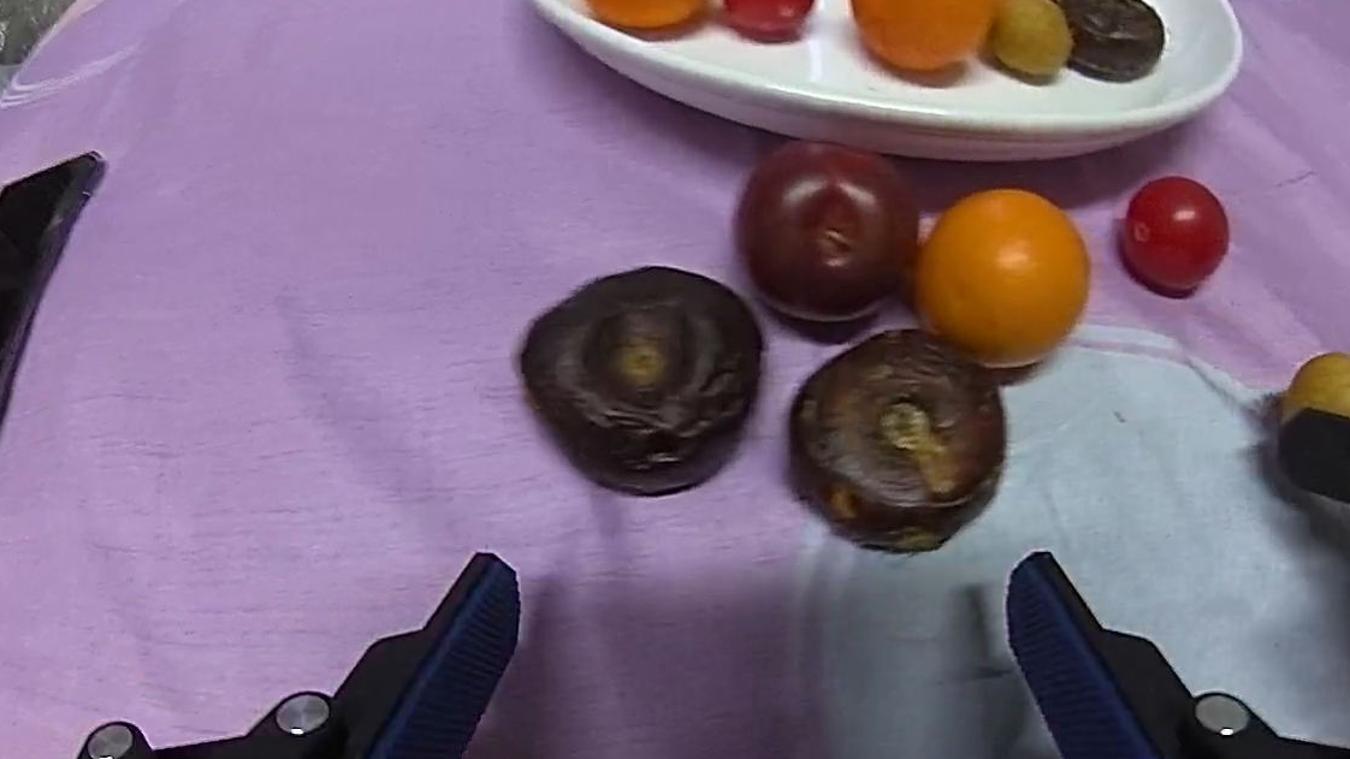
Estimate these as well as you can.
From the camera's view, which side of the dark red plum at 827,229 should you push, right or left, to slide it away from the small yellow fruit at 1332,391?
right
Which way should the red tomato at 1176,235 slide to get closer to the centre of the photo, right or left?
left
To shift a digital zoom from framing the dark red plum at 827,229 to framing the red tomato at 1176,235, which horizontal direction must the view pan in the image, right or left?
right
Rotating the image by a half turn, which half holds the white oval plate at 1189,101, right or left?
left
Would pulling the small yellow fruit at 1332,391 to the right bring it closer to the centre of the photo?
no
